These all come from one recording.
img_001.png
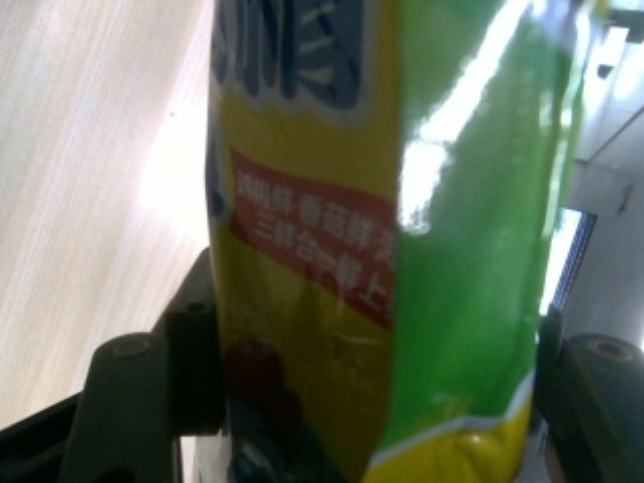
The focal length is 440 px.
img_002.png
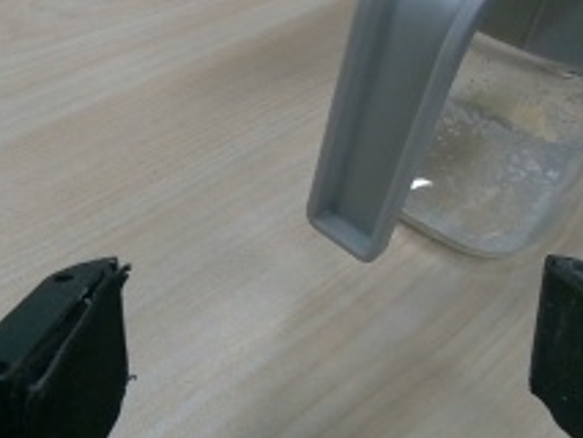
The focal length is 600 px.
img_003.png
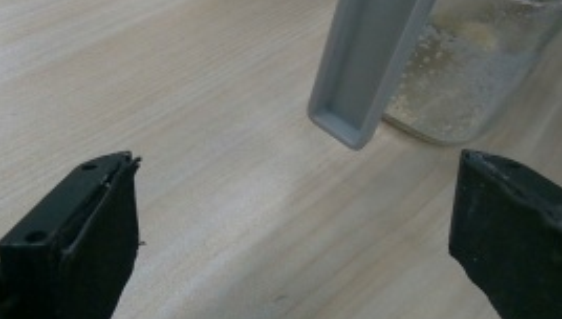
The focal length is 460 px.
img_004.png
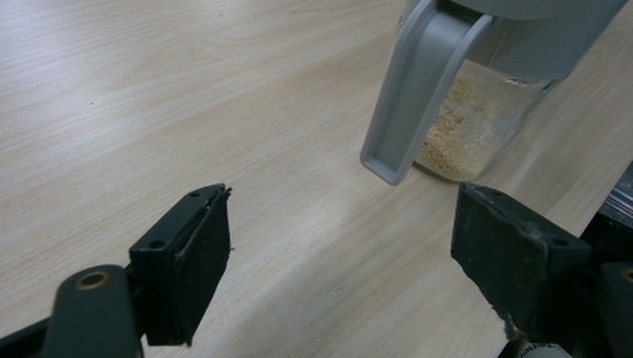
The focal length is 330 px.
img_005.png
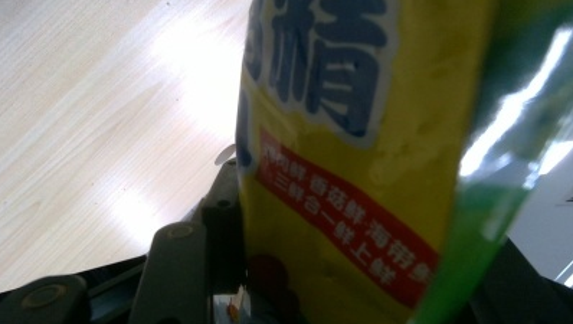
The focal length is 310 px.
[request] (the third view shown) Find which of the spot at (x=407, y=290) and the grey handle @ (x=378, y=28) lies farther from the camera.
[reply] the spot at (x=407, y=290)
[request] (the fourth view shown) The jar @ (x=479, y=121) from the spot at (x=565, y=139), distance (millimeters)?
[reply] about 109 millimetres
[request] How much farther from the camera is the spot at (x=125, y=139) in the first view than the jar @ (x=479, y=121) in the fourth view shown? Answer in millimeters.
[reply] 75 millimetres
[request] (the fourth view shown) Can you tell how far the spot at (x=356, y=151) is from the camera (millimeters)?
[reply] about 184 millimetres
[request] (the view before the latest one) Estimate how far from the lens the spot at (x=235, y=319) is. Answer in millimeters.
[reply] about 125 millimetres
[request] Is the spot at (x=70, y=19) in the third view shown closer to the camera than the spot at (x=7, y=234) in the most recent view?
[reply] yes
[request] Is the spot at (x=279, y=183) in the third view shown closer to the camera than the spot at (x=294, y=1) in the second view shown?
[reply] yes
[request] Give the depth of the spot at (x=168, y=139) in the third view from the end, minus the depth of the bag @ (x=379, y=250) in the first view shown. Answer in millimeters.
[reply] 112 millimetres
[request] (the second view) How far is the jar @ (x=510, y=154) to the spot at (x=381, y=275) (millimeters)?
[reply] about 48 millimetres
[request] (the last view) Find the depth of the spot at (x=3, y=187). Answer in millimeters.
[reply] about 229 millimetres
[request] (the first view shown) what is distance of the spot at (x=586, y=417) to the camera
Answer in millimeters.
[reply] about 62 millimetres
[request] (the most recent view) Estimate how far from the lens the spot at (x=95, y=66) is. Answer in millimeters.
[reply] about 219 millimetres
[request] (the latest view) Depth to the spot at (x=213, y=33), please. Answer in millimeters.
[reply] about 259 millimetres
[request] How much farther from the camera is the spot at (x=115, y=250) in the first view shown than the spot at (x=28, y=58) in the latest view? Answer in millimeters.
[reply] 53 millimetres
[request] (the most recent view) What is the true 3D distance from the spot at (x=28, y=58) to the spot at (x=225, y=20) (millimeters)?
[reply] about 140 millimetres
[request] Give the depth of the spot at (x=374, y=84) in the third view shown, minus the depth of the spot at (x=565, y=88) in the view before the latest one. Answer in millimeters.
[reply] -116 millimetres
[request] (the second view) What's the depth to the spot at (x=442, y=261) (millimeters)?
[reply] about 179 millimetres
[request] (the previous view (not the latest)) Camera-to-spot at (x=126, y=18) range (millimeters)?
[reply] about 247 millimetres
